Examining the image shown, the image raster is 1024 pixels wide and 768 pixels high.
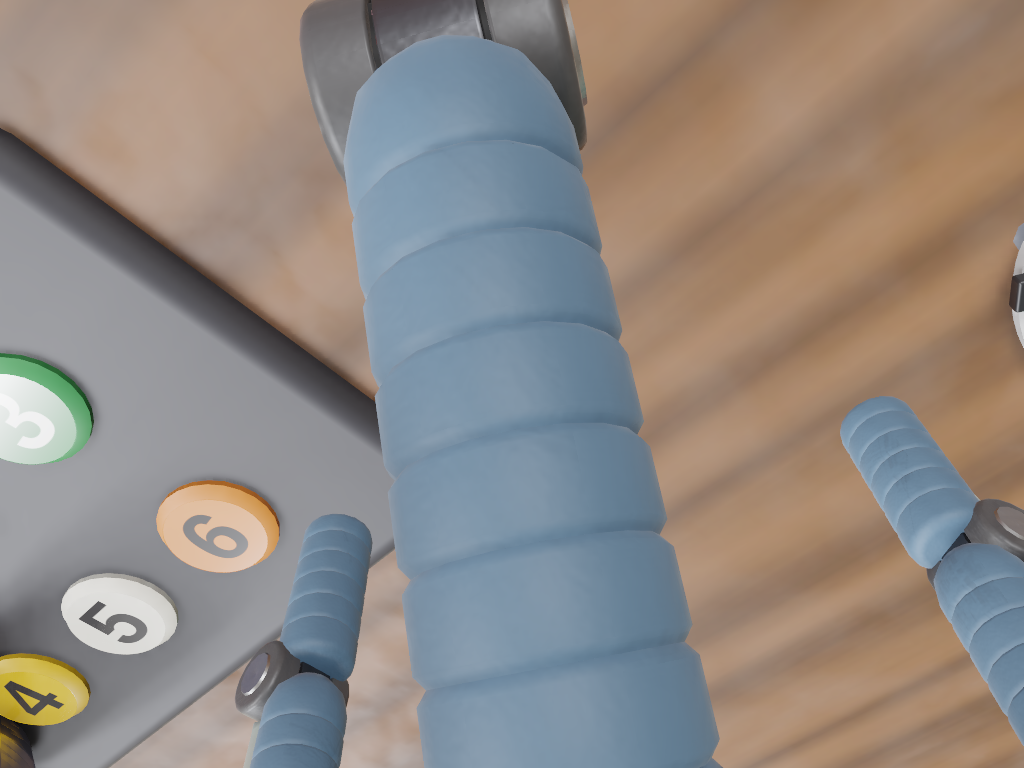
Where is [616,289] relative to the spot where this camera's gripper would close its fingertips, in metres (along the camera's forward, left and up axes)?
(0.078, -0.020, 0.021)

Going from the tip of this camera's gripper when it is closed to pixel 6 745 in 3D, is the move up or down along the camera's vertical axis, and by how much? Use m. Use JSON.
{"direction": "down", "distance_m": 0.146}

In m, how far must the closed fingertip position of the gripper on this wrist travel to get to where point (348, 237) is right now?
0.09

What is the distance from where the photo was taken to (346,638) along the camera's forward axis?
17.3 cm

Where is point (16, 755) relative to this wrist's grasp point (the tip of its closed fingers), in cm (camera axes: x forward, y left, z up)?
(15.7, 20.3, -15.1)

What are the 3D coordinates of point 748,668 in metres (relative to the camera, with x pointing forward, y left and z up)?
(0.362, -0.100, -0.121)

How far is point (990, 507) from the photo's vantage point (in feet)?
0.51

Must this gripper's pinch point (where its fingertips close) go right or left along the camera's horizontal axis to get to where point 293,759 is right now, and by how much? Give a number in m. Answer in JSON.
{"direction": "left", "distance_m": 0.049}

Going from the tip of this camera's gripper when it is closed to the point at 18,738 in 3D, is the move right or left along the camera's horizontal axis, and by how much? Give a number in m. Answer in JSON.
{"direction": "left", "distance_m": 0.206}

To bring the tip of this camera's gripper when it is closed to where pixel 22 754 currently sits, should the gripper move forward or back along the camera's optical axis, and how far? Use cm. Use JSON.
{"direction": "forward", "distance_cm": 16.0}

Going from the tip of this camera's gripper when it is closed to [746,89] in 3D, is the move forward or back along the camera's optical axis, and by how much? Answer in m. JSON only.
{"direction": "forward", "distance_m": 0.046}

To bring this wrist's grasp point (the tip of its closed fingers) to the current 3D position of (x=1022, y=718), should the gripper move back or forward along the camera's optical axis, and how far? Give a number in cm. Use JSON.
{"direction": "back", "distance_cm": 4.7}

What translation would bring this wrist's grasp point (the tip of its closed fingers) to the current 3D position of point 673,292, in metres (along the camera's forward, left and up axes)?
(0.080, -0.037, 0.021)

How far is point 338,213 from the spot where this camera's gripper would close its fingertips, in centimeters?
9.3

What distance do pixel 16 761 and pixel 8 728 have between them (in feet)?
0.04

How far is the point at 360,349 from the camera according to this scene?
10.31 inches

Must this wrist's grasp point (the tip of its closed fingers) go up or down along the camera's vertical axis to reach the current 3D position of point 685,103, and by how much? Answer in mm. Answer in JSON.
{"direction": "up", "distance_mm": 66}

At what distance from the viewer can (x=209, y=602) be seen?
0.31 meters
